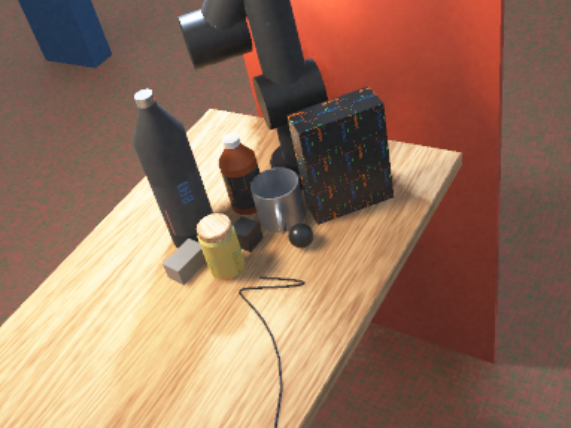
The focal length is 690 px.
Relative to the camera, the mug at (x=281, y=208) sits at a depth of 119.2 centimeters.
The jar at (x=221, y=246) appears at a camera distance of 111.3 centimeters.
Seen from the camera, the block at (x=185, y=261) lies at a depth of 116.9 centimeters.
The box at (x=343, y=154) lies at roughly 114.7 centimeters from the camera.
